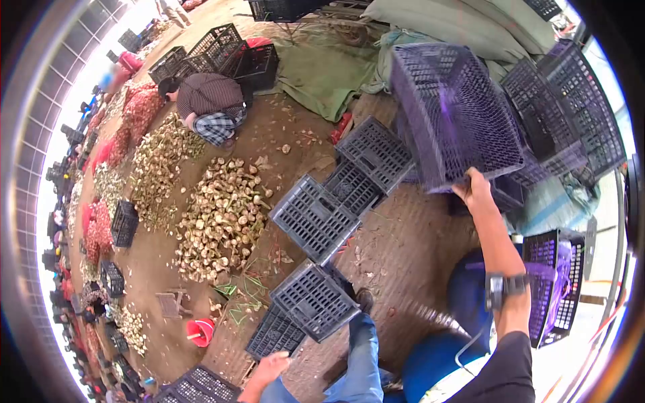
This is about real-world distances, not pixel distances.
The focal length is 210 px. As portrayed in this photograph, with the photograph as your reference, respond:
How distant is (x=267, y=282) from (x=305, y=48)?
2.122 metres

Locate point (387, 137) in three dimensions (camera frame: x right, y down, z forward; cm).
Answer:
(25.3, -28.8, 80.3)

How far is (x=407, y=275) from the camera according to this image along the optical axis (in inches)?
43.27

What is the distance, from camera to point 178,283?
132.8cm

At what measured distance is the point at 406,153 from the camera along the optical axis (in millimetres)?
788

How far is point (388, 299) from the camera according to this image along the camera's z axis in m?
1.083

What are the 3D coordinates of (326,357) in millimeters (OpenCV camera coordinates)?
(-2, 952, 1054)

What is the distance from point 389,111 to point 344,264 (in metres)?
1.070

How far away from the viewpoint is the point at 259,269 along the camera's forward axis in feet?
3.886

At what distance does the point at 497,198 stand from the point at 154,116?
320.8 centimetres

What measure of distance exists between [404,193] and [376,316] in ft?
2.458

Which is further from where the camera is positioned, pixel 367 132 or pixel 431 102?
pixel 367 132

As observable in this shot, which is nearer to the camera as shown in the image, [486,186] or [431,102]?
[486,186]

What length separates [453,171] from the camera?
43.3 centimetres

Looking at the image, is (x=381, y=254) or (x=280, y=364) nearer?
(x=280, y=364)

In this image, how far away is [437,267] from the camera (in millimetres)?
1097

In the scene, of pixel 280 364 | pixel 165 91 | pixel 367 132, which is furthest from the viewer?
pixel 165 91

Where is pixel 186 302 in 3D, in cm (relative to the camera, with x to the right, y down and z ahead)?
(-118.9, 80.6, 131.2)

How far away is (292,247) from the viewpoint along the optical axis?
1.232 meters

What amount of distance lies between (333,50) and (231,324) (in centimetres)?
250.1

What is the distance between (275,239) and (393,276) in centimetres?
73.1

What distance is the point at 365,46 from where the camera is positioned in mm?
1551

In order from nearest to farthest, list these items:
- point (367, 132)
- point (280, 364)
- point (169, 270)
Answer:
point (280, 364) < point (367, 132) < point (169, 270)
